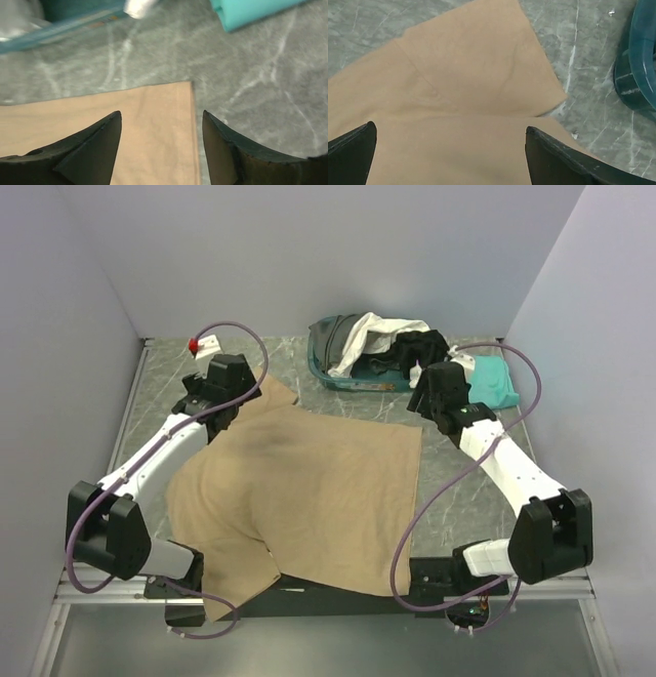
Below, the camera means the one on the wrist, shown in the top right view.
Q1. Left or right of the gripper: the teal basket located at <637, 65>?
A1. Right

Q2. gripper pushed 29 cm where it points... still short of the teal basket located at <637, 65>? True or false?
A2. False

